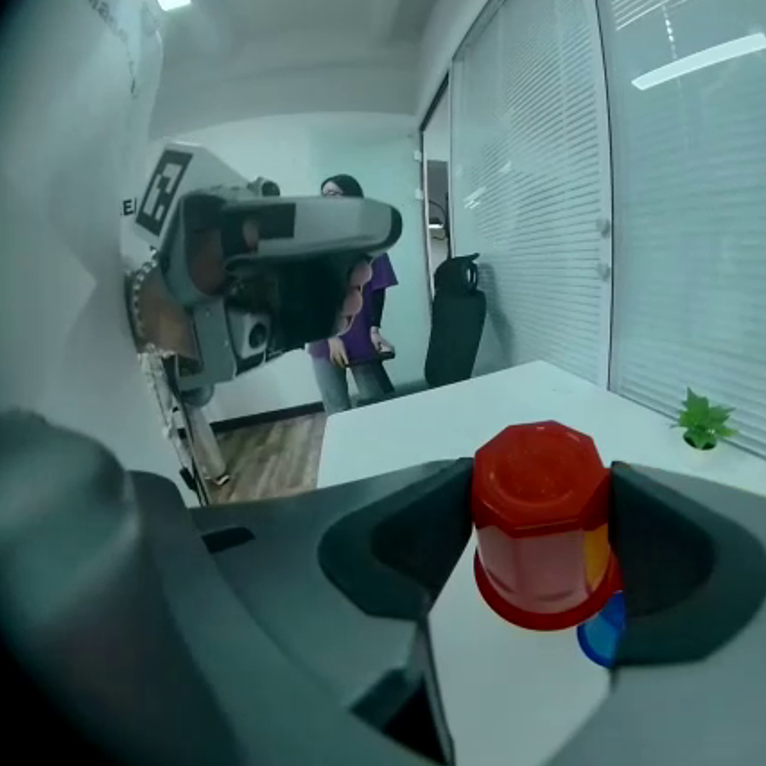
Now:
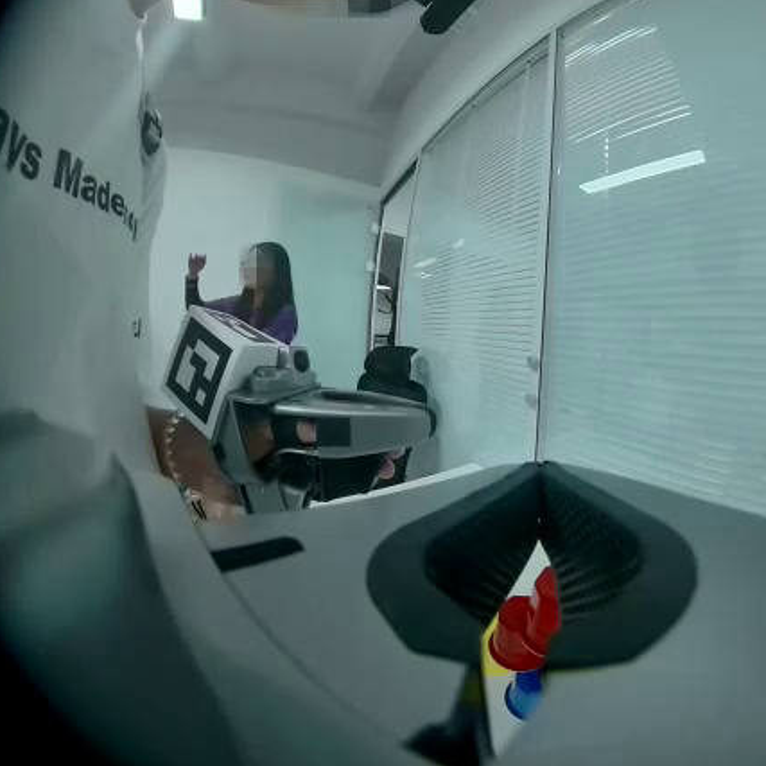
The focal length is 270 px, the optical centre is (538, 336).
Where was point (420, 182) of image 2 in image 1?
[455, 95]
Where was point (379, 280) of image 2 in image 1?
[430, 209]
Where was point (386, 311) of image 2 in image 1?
[441, 239]
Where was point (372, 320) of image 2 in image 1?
[428, 247]
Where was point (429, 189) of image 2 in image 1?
[467, 94]
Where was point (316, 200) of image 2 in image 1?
[354, 140]
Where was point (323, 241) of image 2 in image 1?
[368, 178]
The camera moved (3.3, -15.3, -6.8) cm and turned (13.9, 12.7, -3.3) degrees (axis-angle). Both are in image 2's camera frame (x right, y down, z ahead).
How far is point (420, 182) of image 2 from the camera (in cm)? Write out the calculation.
Match in image 1: (455, 95)
Lens distortion: too large to triangulate
Depth by eye ≈ 135.3 cm
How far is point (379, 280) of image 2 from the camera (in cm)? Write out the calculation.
Match in image 1: (430, 209)
Lens distortion: too large to triangulate
Depth by eye ≈ 202.1 cm
